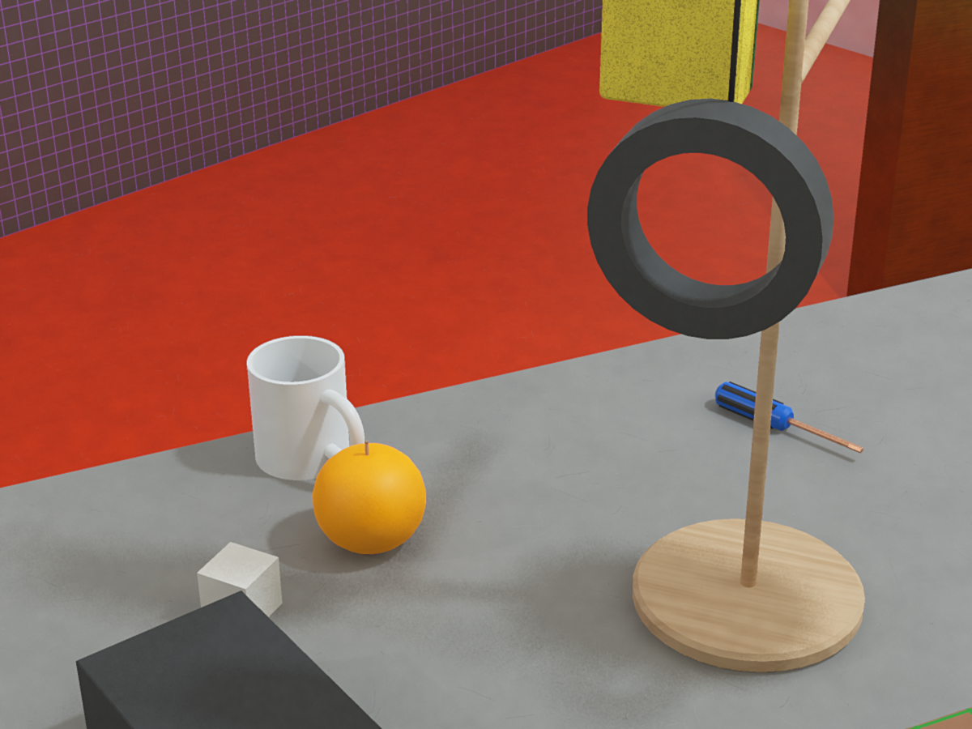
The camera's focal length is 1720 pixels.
**Could you figure out which of the screwdriver and the roll of tape is farther away? Format: JSON**
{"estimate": "screwdriver"}

**Taking depth into account, what's the distance between the block seen at 242,577 and the mug seen at 300,408 in centimeters? Format: JSON**
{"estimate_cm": 16.1}

**Could you estimate how far the mug is from the camera in centimeters? Format: JSON**
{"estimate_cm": 116.9}

**Is the breadth of the roll of tape smaller than 5.4 cm? Format: JSON**
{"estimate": false}

